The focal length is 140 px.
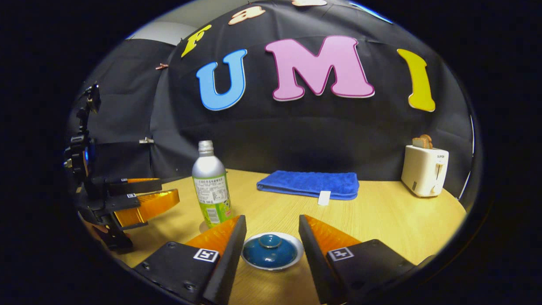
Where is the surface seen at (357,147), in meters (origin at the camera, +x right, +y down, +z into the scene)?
(0.324, -0.024, 0.460)

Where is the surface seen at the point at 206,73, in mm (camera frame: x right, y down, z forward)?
(-371, -515, 626)

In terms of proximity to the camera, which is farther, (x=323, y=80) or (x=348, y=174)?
(x=348, y=174)

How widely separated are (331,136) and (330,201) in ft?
0.884

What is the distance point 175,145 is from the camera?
0.847m

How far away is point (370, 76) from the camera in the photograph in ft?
1.074

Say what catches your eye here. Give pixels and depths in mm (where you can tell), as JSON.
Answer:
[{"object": "glazed blue domed lid", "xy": [271, 247], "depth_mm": 107}, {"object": "boxy white toaster", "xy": [424, 170]}]

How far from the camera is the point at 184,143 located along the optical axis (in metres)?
0.874

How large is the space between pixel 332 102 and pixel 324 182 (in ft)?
1.077

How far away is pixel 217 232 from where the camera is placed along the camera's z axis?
97 mm

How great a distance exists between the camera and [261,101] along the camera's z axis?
55.8cm

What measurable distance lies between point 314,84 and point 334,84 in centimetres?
7.3

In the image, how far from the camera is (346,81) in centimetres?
38.1

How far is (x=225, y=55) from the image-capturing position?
21.31 inches

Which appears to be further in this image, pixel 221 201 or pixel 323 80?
pixel 323 80

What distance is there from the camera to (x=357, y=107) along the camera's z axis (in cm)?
40.5

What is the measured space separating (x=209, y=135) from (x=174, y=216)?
1.876 ft

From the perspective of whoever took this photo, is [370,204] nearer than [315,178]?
Yes
